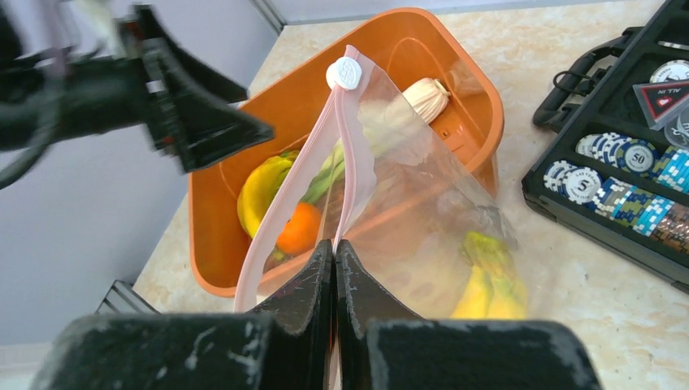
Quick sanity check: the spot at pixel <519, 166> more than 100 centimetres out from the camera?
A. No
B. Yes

A

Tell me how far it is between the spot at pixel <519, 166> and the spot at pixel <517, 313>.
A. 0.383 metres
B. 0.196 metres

B

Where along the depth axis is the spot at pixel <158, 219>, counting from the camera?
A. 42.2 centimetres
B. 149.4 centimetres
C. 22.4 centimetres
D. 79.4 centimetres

D

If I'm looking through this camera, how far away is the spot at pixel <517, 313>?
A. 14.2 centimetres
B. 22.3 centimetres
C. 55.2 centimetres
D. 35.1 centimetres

D

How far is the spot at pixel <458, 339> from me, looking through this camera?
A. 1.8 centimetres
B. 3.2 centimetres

B

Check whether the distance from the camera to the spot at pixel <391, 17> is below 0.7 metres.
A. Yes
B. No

A

